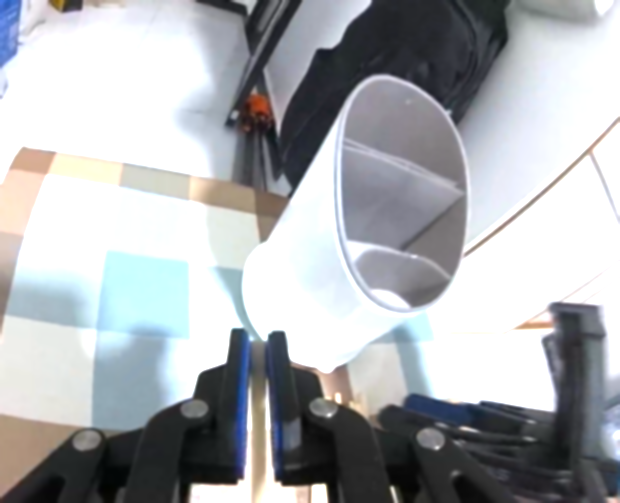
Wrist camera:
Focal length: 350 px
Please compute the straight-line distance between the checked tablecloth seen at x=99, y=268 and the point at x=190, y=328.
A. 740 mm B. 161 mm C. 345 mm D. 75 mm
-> D. 75 mm
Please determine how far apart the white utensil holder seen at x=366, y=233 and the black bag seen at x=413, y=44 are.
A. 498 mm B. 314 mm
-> B. 314 mm
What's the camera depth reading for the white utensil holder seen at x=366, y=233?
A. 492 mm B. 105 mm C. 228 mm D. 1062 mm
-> C. 228 mm
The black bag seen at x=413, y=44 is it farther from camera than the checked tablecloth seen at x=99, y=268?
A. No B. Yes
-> B. Yes
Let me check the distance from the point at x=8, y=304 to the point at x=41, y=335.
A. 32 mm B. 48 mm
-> A. 32 mm
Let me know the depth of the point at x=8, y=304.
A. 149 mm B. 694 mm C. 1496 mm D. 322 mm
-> A. 149 mm
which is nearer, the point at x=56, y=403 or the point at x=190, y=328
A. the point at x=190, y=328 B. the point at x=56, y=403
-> B. the point at x=56, y=403
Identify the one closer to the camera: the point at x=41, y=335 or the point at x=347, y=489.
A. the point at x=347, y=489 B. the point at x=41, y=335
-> A. the point at x=347, y=489
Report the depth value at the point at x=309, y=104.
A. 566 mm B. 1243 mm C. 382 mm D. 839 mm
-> A. 566 mm
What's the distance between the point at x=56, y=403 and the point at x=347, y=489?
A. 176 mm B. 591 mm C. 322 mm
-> A. 176 mm
